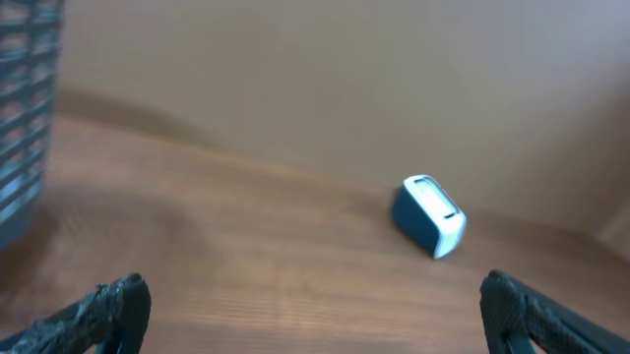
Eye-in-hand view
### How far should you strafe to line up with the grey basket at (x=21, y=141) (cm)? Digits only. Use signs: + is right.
-23.2

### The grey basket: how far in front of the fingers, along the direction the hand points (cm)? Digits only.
16.6

